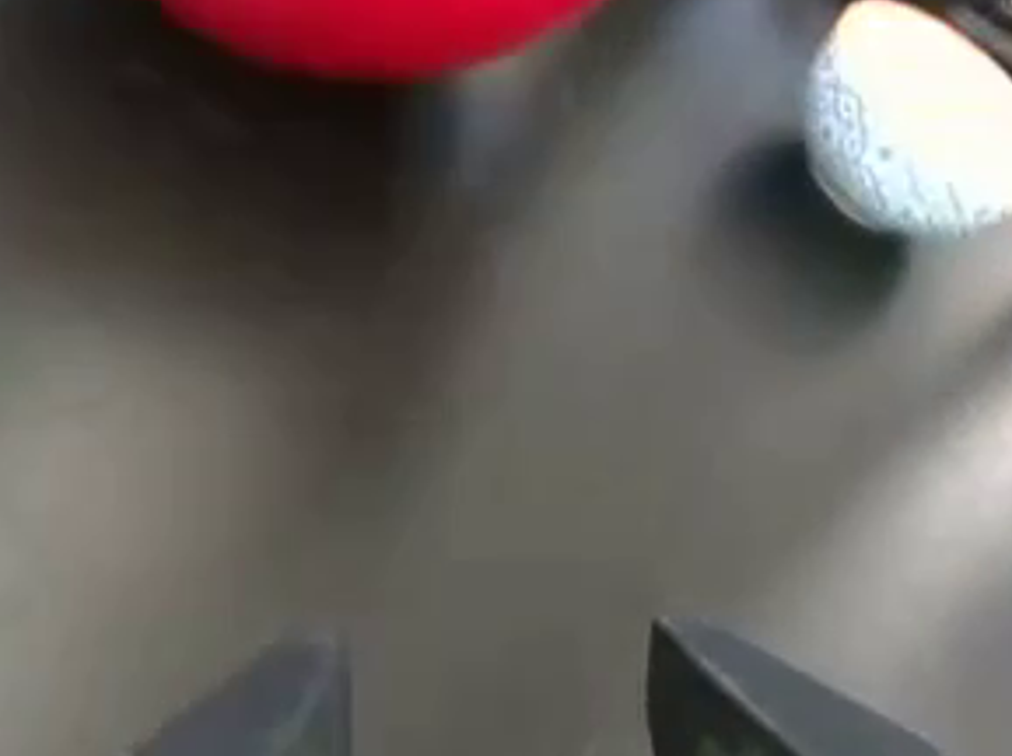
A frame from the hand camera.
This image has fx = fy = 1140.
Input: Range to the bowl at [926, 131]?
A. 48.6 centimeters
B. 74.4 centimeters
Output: A
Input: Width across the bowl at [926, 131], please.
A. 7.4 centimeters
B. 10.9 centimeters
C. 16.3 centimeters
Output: B
